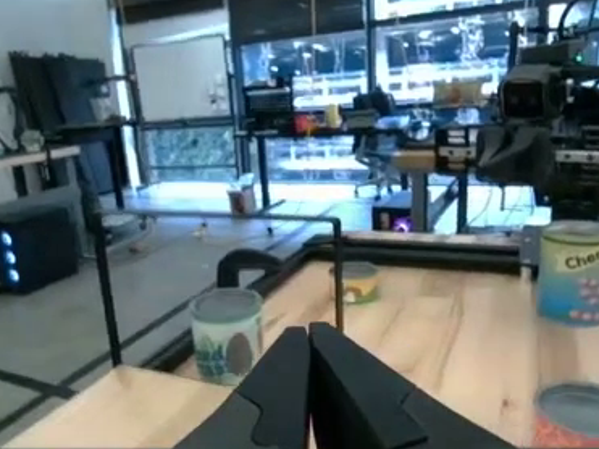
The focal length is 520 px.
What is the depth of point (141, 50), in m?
5.093
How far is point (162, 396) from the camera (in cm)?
39.6
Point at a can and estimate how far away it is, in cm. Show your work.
Pixel: (577, 249)
Opposite edges: (571, 323), (579, 222)
Apparent size = √((579 - 571)² + (323 - 222)²) = 101 px
True size ≈ 10.6 cm
Depth = focal length · true size / apparent size = 520 · 10.6 / 101 = 54.6 cm
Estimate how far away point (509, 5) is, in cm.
400.2
